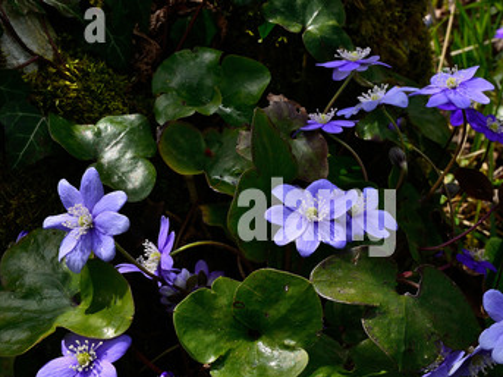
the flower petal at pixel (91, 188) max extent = 0.5 inches.
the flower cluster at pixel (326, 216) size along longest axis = 1.4 inches.
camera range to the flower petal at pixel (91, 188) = 10.9 inches.
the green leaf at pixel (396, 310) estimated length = 1.9 inches.
